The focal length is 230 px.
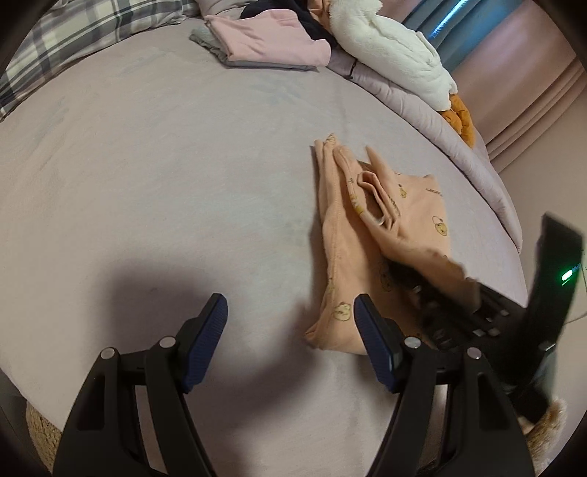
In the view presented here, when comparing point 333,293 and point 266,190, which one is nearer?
point 333,293

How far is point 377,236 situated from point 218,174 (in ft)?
0.472

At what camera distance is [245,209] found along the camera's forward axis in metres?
0.178

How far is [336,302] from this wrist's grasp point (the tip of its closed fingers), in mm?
35

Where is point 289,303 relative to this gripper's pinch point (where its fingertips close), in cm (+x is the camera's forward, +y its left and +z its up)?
(2.9, 0.3, -1.2)

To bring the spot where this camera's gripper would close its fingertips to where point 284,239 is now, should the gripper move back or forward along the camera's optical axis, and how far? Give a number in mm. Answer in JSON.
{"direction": "forward", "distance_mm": 52}

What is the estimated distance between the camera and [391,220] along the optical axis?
18.7 centimetres

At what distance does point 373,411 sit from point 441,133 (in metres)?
0.682

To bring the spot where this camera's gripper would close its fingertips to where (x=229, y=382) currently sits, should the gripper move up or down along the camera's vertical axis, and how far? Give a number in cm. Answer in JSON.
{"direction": "down", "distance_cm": 5.6}

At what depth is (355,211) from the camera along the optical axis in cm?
18.5

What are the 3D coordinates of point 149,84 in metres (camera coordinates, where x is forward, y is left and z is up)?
(0.194, 0.189, 0.203)

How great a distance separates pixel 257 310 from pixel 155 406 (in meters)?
0.107

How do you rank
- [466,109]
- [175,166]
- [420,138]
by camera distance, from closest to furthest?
[175,166] → [420,138] → [466,109]

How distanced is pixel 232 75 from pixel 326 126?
0.170m

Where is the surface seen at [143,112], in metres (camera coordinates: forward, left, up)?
(0.174, 0.165, 0.139)

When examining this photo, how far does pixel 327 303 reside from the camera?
150mm

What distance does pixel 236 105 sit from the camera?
0.774ft

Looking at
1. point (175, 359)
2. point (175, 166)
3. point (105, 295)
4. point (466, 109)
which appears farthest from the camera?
point (466, 109)

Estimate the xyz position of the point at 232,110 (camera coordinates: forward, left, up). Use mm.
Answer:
(228, 74, 153)

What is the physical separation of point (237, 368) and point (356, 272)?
11.0 cm

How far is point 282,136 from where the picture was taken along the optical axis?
241mm

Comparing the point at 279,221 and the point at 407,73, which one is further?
the point at 407,73

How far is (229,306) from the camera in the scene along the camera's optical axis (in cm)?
14.1

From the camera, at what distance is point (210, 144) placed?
19.2 centimetres

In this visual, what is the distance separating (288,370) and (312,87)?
0.435m

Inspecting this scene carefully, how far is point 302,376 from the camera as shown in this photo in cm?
13.8
